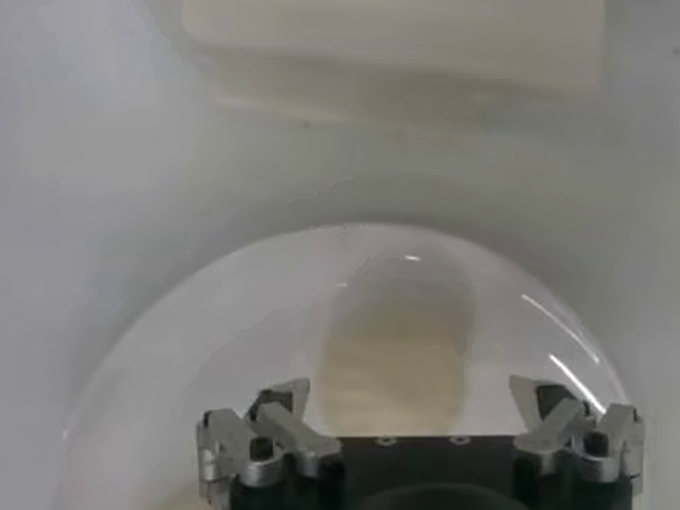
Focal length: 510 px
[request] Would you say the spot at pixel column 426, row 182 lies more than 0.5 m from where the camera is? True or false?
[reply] False.
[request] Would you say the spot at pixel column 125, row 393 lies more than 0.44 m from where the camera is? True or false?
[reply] False.
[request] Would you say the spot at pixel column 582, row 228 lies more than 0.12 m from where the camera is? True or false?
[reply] True.
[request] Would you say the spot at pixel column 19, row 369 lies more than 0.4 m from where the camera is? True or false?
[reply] False.
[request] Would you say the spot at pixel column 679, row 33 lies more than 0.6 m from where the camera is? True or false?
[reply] False.
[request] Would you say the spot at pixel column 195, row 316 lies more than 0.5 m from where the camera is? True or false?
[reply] False.
